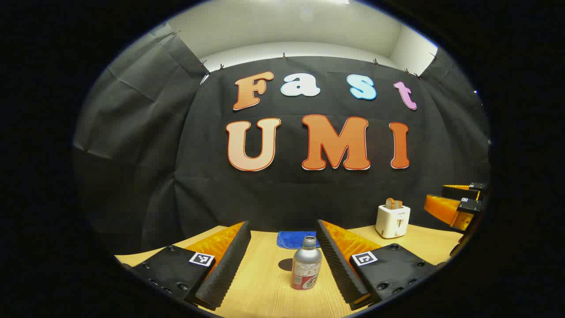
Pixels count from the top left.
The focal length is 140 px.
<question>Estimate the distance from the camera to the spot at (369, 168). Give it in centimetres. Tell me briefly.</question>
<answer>Estimated at 66.9 cm.</answer>
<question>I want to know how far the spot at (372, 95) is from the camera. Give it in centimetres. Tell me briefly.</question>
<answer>Approximately 69.3 cm.</answer>
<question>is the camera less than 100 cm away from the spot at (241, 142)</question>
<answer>Yep.</answer>
